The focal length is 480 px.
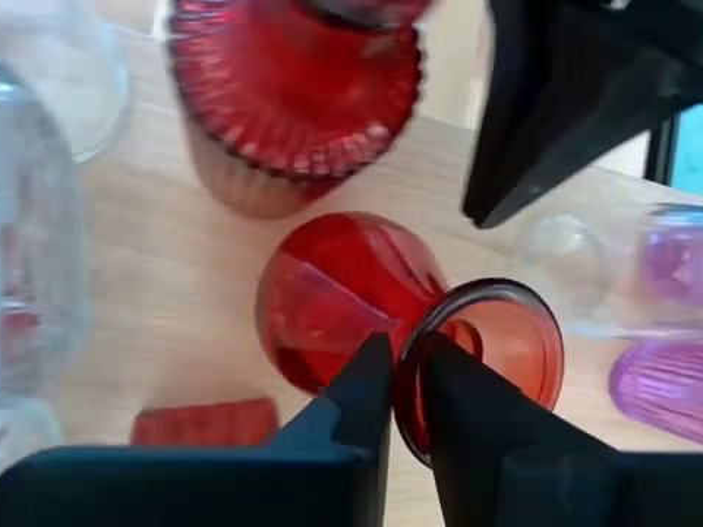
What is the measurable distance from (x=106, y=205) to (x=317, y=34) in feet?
0.370

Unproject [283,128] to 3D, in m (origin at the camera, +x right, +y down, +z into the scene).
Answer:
(-0.014, -0.028, 0.099)

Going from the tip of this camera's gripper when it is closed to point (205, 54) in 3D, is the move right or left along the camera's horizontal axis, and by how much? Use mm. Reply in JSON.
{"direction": "left", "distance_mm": 41}

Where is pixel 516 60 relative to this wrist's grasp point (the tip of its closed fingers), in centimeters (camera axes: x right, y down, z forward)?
(3.7, -7.9, 2.9)

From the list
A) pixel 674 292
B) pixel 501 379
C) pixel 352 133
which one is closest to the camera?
pixel 501 379

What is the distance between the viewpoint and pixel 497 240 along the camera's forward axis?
21.0cm

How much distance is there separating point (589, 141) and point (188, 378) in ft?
0.509

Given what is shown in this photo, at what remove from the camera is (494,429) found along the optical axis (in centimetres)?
6.3

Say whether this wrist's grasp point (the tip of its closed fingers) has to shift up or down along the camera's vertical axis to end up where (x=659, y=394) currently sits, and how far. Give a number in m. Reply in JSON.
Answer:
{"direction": "down", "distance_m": 0.040}

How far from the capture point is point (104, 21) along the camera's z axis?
16.2 cm

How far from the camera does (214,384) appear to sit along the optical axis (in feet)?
0.586

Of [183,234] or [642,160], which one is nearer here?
[183,234]

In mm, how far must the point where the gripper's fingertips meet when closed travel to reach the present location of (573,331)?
145

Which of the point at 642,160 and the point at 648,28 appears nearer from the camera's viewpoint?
the point at 648,28

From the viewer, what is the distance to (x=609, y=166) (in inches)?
8.87

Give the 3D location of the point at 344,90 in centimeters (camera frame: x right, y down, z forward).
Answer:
(-0.1, -3.6, 9.8)

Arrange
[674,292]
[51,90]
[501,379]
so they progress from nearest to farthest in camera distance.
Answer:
1. [501,379]
2. [51,90]
3. [674,292]

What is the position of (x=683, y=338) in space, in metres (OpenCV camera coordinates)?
(0.156, 0.036, 0.219)

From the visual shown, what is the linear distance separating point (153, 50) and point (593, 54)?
14.2 cm

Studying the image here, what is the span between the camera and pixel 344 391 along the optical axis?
74 millimetres

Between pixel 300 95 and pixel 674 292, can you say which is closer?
pixel 300 95

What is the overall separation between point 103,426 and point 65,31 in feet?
0.448

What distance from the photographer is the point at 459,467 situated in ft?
0.242

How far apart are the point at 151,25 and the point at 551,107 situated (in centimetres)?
13.7

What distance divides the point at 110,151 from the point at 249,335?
0.083 metres

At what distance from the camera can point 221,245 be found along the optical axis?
7.04 inches

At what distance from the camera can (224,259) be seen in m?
0.179
